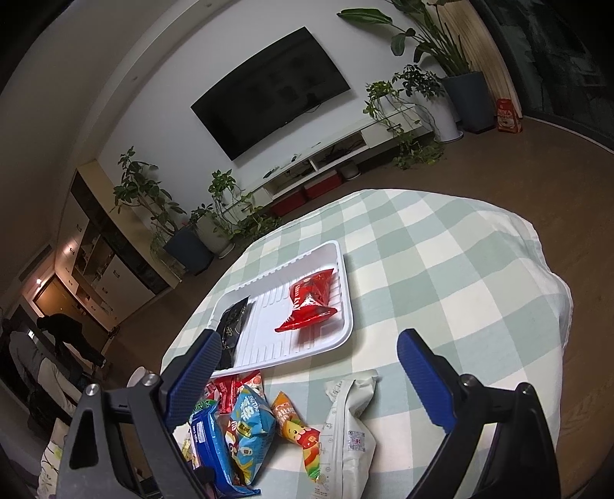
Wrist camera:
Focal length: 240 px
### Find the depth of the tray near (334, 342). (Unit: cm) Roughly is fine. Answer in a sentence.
The tray near (334, 342) has a depth from the camera of 23 centimetres.

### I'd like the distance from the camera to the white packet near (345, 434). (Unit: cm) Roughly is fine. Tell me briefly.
The depth of the white packet near (345, 434) is 14 centimetres.

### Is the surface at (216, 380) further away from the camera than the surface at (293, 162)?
no

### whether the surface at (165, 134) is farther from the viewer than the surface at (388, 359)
yes

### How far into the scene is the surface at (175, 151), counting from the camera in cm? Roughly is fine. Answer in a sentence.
The surface at (175, 151) appears at a camera distance of 199 centimetres.

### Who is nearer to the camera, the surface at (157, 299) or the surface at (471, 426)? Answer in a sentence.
In the comparison between the surface at (157, 299) and the surface at (471, 426), the closer to the camera is the surface at (471, 426).

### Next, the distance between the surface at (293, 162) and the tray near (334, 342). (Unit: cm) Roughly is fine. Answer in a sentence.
Measured in 3D, the distance from the surface at (293, 162) to the tray near (334, 342) is 196 centimetres.

